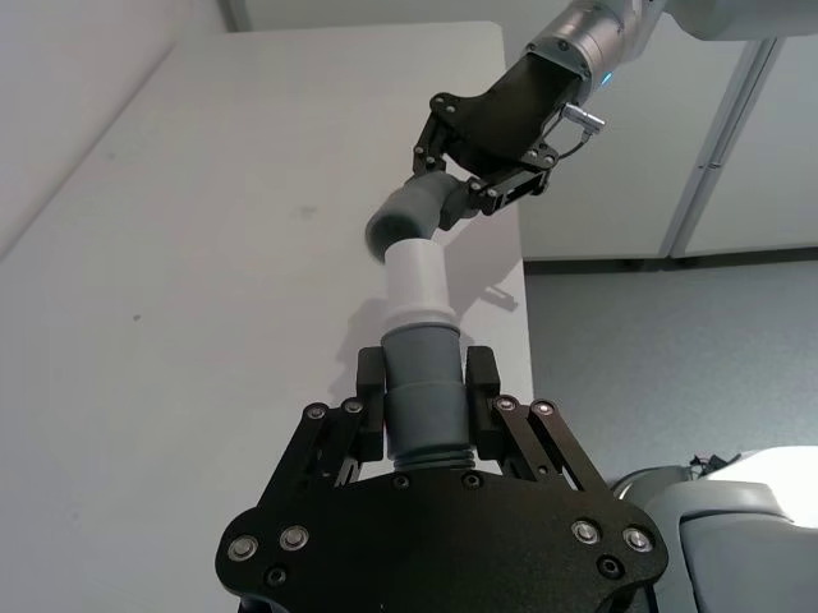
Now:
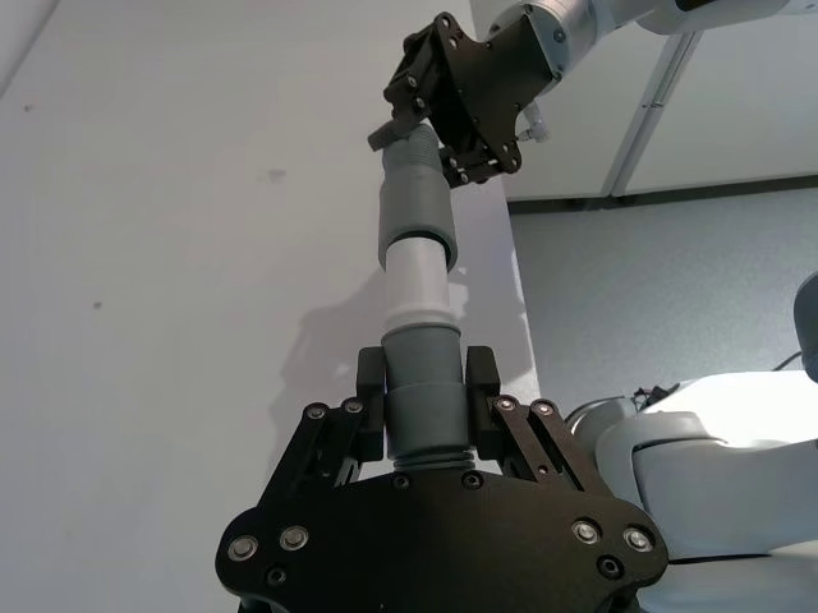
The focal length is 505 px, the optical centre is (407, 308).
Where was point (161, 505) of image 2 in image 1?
[161, 493]
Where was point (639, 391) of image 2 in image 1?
[695, 460]
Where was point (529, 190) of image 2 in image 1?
[580, 250]
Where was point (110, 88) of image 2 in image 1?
[179, 140]
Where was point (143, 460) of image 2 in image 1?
[153, 452]
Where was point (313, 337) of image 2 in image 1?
[321, 353]
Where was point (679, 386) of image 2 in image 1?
[740, 456]
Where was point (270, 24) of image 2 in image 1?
[322, 87]
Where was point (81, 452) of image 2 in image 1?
[101, 440]
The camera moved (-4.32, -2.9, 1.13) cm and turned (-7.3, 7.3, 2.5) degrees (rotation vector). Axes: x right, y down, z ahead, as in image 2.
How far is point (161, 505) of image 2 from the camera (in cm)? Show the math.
Same point in image 1: (161, 493)
Lens distortion: small
Corrected for the turn = (161, 493) rotated by (7.3, -7.3, -2.5) degrees = (95, 445)
Shift in x = 95 − 161 = -66 px
Pixels from centre = 95 − 407 = -312 px
Depth = (focal length × move right − pixels from centre × move ahead) / shift = (505 × (-4.32) − (-312) × 1.13) / (-66) = (-2181.6 − (-352.56)) / (-66) = -1829.04 / (-66) = 27.7 cm
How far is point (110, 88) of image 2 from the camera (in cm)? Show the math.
Same point in image 1: (179, 140)
Lens distortion: small
Corrected for the turn = (179, 140) rotated by (7.3, -7.3, -2.5) degrees = (71, 62)
Shift in x = 71 − 110 = -39 px
Pixels from centre = 71 − 407 = -336 px
Depth = (focal length × move right − pixels from centre × move ahead) / shift = (505 × (-4.32) − (-336) × 1.13) / (-39) = (-2181.6 − (-379.68)) / (-39) = -1801.92 / (-39) = 46.2 cm
